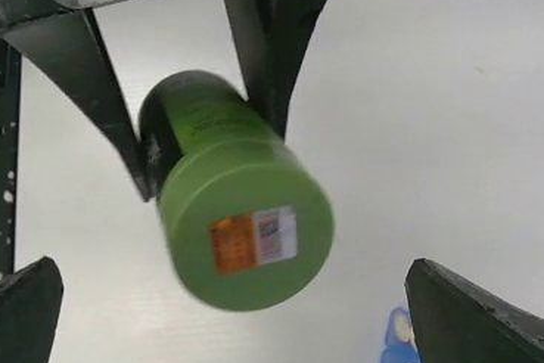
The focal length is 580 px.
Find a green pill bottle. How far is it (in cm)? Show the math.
Position in the image: (246, 220)
Edge pixels: (159, 207), (303, 169)
Size in pixels = sqrt((303 - 159)^2 + (207 - 169)^2) = 149 px
Actual size ≈ 4.3 cm
Depth = focal length * actual size / size in pixels = 580 * 4.3 / 149 = 16.7 cm
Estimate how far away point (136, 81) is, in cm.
48.4
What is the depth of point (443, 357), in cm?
12.5
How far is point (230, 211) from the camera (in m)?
0.159
